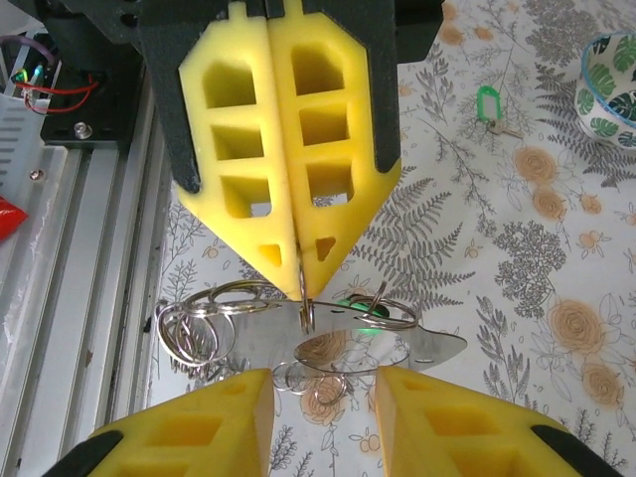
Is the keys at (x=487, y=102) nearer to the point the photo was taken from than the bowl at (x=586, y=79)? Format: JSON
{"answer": false}

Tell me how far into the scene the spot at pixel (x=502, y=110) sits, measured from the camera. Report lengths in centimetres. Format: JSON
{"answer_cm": 37.8}

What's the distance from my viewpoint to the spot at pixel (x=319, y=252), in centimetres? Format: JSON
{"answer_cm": 9.3}

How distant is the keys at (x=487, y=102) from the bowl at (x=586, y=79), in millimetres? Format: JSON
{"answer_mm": 81}

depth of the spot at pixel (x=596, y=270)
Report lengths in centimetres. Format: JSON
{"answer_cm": 31.1}

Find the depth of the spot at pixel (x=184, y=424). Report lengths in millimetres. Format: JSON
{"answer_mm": 71}

